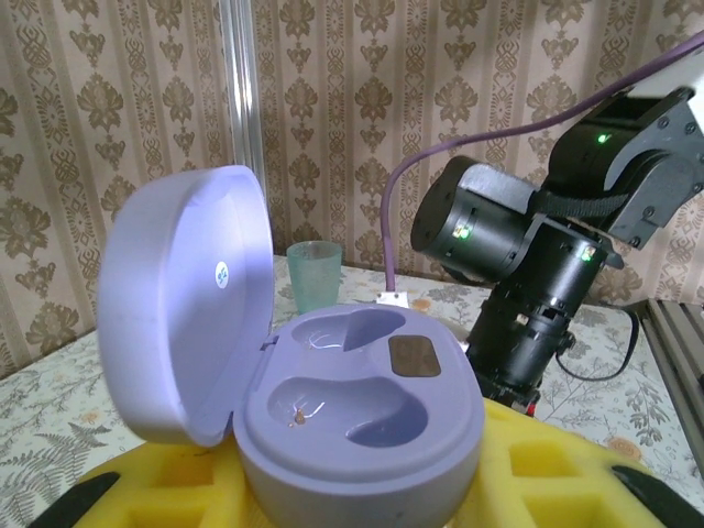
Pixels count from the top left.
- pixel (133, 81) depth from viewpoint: 61.4 cm
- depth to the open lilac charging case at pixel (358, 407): 7.1 cm
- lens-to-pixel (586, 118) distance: 29.3 cm
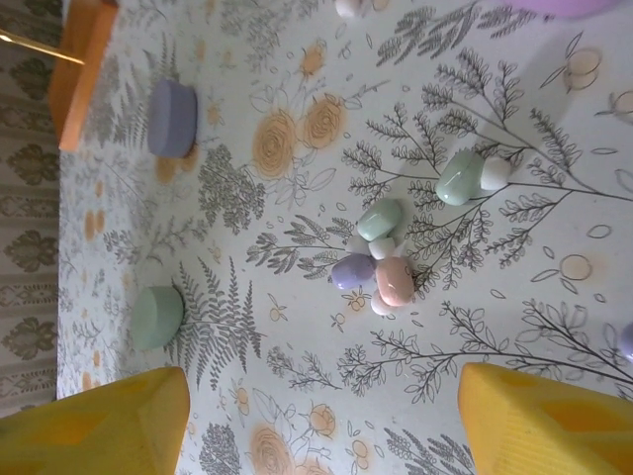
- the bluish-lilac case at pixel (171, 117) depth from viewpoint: 28.6 cm
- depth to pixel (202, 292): 29.5 cm
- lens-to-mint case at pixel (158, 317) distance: 29.4 cm
